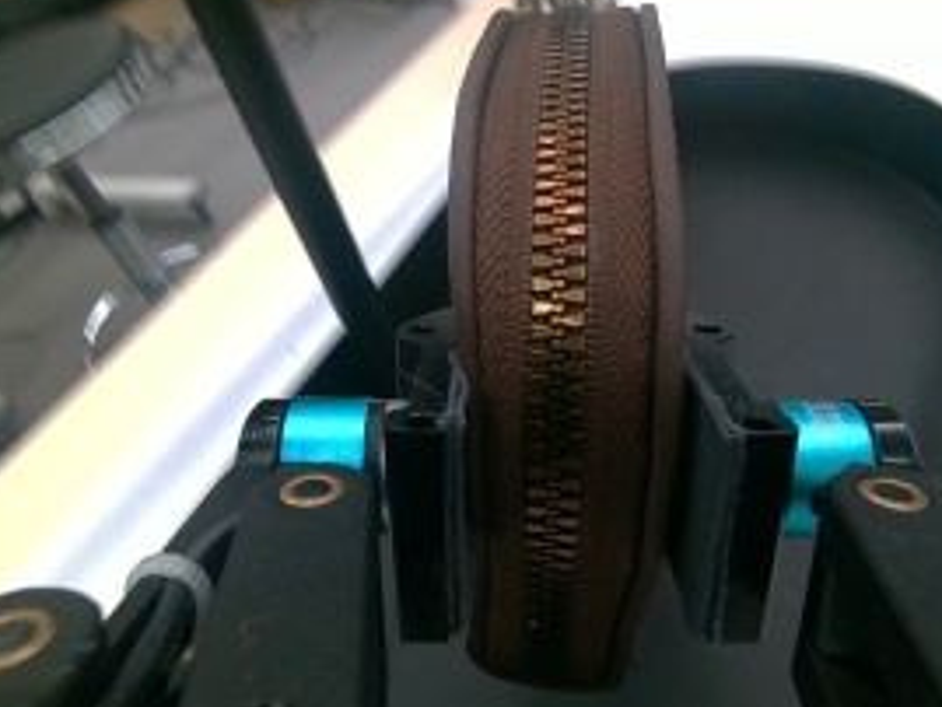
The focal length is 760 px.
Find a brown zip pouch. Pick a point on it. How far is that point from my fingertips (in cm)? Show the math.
Where the fingertips would meet: at (555, 418), depth ≈ 11.4 cm
Brown zip pouch: at (565, 194), depth ≈ 8.2 cm
Forward = object depth − fingertip depth = 8.2 − 11.4 = -3.2 cm
Right of the fingertips ≈ -0.2 cm
Down from the fingertips ≈ -2.6 cm
Total distance = √(forward² + right² + down²) = √((-3.2)² + (-0.2)² + (-2.6)²) = 4.1 cm
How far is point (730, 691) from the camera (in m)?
0.154
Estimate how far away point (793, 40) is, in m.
0.311
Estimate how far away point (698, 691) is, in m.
0.156
